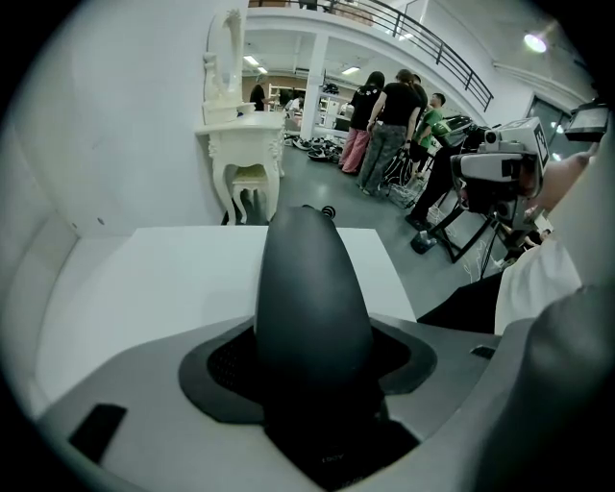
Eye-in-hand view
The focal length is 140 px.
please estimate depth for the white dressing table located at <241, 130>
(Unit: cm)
54.7 centimetres.
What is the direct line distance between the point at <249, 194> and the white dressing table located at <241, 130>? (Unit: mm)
701 millimetres.
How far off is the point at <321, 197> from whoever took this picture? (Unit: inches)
57.7 inches.
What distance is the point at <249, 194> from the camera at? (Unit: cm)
121.0 centimetres.
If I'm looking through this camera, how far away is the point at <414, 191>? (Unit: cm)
190.3 centimetres.
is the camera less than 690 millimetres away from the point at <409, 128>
No.
